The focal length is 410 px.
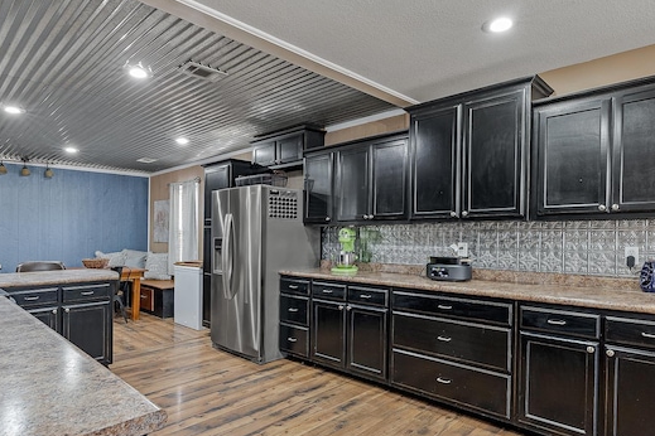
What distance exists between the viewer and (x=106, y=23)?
8.55 feet

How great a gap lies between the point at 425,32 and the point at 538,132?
1.04 m

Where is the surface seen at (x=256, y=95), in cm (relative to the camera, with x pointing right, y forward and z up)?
(-65, 382, 112)

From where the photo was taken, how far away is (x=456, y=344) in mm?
2833

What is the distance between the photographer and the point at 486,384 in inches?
105

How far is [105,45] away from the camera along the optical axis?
290cm

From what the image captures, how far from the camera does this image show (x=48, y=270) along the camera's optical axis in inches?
166

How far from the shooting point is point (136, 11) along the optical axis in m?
2.47

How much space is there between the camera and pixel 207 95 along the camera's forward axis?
3.85 metres

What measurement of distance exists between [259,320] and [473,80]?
2.84 m

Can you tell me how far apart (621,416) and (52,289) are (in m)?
3.99

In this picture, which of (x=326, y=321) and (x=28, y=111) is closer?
(x=326, y=321)

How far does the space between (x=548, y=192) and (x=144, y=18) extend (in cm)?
279

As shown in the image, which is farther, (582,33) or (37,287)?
(37,287)

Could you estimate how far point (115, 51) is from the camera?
2975 mm

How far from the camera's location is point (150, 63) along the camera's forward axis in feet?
10.4

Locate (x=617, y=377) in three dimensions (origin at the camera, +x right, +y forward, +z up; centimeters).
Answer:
(155, 220, -86)

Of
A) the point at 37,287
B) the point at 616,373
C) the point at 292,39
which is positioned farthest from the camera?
the point at 37,287

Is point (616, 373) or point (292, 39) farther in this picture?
point (292, 39)

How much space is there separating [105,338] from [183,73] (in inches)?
93.8

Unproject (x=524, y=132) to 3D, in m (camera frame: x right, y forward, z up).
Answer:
(1.34, 2.87, 0.58)

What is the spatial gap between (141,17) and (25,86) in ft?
6.43

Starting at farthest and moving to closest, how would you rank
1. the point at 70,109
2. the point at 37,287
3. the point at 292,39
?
the point at 70,109 → the point at 37,287 → the point at 292,39
